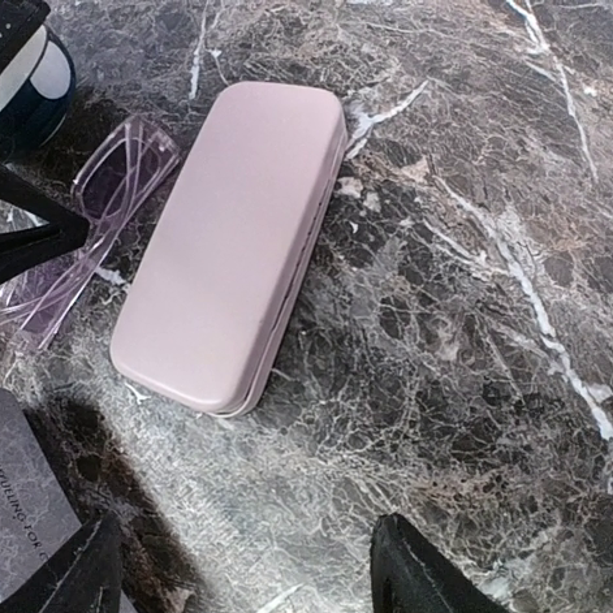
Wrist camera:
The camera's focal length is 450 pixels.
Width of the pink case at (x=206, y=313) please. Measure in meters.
Around 0.073 meters
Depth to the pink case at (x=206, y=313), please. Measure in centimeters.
Around 18.9 centimeters
